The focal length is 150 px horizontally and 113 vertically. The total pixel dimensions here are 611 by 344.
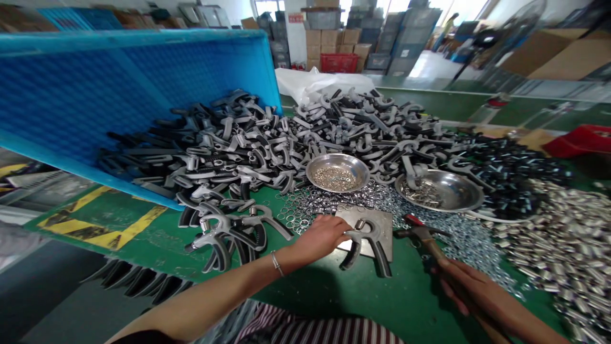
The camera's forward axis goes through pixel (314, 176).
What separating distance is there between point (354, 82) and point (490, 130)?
2.430 feet

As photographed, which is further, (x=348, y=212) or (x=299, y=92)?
(x=299, y=92)

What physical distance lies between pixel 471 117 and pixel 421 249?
0.82 m

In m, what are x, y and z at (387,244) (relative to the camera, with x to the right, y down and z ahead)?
(0.172, 0.212, 0.351)

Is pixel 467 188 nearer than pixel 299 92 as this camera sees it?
Yes

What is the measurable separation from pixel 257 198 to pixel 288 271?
0.900 feet

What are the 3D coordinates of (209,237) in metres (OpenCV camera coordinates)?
(-0.223, 0.171, 0.315)

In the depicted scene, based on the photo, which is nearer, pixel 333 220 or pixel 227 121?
pixel 333 220

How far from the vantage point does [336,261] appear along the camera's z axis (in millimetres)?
342

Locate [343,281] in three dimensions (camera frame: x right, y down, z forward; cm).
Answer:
(6.0, 29.2, 31.3)

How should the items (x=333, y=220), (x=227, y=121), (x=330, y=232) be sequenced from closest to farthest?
(x=330, y=232), (x=333, y=220), (x=227, y=121)

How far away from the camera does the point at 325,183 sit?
18.00 inches

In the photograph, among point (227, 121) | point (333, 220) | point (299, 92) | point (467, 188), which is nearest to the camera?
point (333, 220)

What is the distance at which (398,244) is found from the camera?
0.36 m

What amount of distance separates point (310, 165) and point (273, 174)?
0.14 metres

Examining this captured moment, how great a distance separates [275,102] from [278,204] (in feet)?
1.78

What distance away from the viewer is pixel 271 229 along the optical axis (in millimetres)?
386

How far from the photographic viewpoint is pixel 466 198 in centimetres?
37.2

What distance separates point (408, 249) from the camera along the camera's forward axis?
356mm

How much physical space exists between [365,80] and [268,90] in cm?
61.3

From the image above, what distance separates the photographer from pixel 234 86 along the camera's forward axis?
60.2cm

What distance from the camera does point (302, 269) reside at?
0.33 m

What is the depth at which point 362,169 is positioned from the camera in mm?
462
